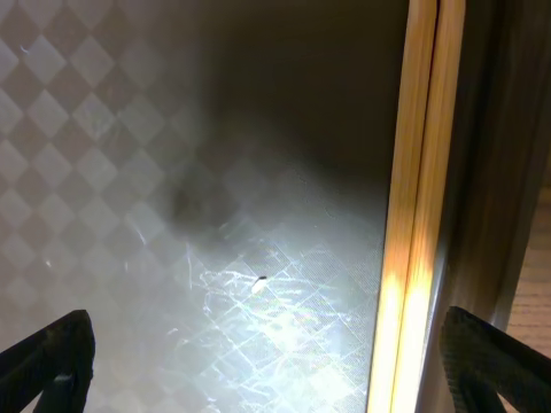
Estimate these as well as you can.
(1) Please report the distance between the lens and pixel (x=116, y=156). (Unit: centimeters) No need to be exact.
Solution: 13
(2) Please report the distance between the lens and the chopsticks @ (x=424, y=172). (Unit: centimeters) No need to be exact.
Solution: 11
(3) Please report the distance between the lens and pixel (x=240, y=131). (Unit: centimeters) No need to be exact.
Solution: 12
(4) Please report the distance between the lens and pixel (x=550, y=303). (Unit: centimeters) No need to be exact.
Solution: 12
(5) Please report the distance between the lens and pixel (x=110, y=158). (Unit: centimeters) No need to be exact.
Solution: 13
